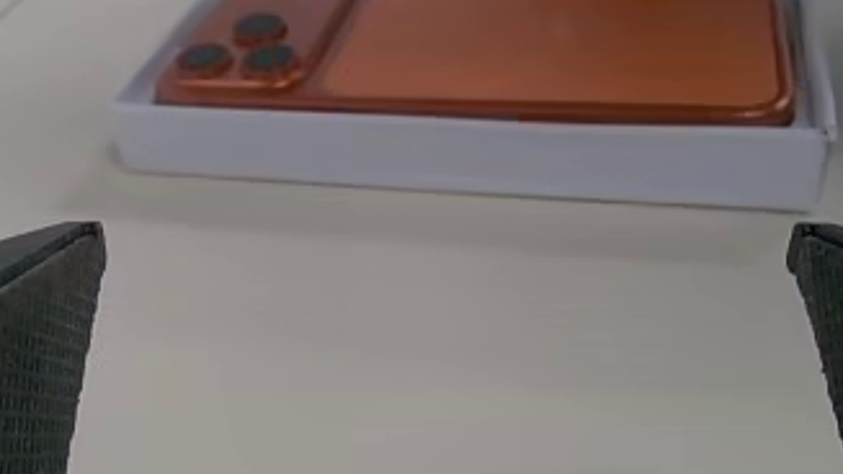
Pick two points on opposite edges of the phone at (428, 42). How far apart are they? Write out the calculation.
Physical span ≈ 15.9 cm
Edges: (185, 38), (788, 48)
Span in the image = √((788 − 185)² + (48 − 38)²) = 603 px
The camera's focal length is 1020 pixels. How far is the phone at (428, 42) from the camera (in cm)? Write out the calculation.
Distance from the camera = focal length × physical span / span in the image = 1020 × 15.9 / 603 = 26.9 cm
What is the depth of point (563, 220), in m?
0.232
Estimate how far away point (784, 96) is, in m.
0.227
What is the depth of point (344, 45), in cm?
27.6
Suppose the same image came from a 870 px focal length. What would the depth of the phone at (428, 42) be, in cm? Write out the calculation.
Distance from the camera = focal length × physical span / span in the image = 870 × 15.9 / 603 = 22.9 cm
